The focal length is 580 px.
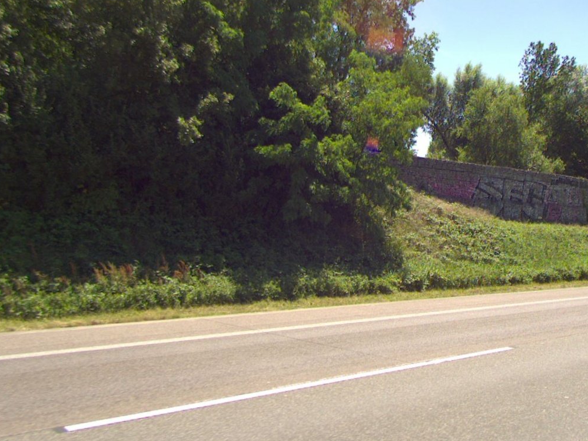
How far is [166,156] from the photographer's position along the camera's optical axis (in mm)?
18364

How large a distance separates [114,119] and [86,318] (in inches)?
269

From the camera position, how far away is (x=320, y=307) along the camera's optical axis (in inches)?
552

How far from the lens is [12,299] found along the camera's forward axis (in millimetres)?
13034

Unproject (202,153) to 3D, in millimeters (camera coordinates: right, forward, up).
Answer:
(-2862, 19155, 2041)

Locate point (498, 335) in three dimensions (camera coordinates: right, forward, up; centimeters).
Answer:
(336, 926, -182)

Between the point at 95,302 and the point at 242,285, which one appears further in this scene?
the point at 242,285

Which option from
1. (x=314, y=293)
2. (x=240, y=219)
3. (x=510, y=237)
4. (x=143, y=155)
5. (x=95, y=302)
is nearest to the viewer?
(x=95, y=302)

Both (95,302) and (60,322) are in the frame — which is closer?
(60,322)

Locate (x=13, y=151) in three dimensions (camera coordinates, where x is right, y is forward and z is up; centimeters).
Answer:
(-707, 1577, 166)

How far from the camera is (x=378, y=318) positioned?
11.8 m

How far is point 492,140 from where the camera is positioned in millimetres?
38106

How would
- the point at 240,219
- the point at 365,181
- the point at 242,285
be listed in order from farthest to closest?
the point at 365,181, the point at 240,219, the point at 242,285

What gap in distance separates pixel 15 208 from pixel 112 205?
2.49 meters

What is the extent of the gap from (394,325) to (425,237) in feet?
46.0

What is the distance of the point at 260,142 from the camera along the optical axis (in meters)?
20.8

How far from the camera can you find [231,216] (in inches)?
791

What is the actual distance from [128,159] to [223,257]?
3890mm

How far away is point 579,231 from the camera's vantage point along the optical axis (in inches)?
1286

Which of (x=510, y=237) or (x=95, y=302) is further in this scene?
(x=510, y=237)

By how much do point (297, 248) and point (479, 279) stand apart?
23.1 feet

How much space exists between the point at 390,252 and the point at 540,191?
727 inches

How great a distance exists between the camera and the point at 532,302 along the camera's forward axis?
14.6 meters
